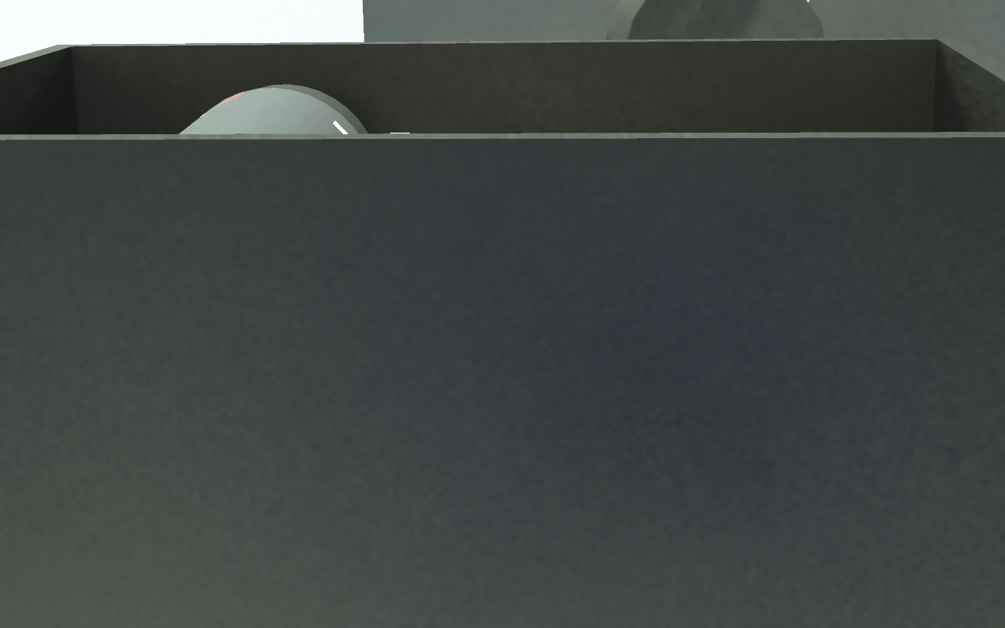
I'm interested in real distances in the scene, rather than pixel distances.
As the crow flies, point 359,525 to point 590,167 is 3.9 in.
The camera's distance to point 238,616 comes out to 14.7 in.
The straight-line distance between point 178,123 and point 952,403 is 11.7 in.
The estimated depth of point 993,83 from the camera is 16.7 in.
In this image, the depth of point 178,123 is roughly 21.4 in.
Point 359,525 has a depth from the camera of 14.4 in.
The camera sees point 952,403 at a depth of 13.6 in.
